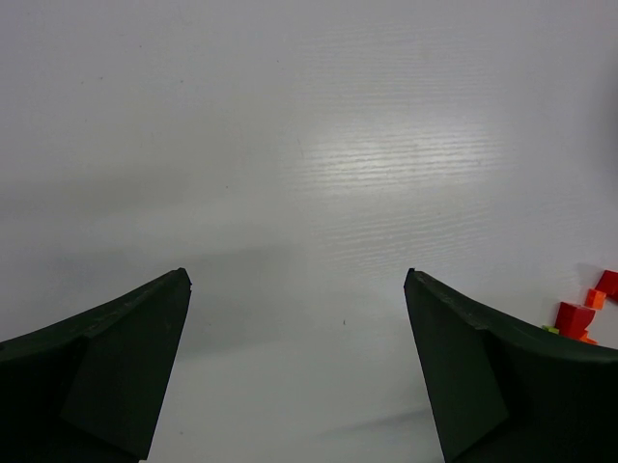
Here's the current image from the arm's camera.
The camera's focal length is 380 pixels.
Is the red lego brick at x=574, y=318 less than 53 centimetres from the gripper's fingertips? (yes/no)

Yes.

